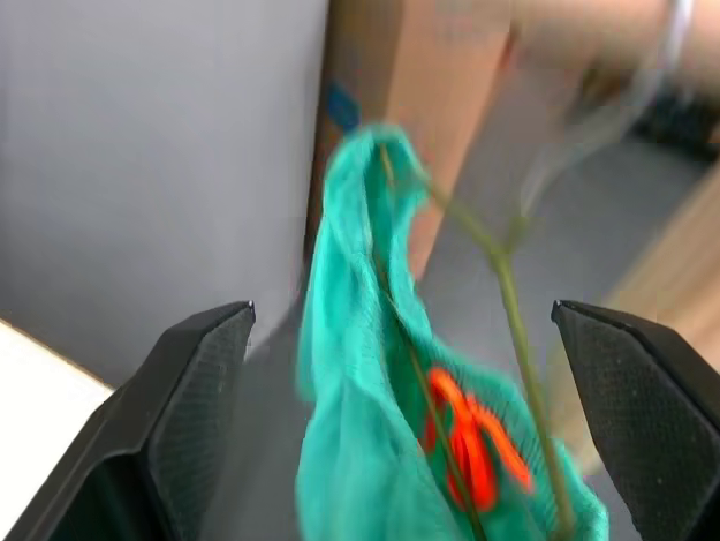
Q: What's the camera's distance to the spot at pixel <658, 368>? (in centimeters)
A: 7.2
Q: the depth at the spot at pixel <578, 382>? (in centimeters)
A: 9.8
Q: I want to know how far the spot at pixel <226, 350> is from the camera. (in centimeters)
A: 9.0
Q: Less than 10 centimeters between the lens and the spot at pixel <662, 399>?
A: Yes.
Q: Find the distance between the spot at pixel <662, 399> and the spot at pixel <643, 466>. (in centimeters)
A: 1.4
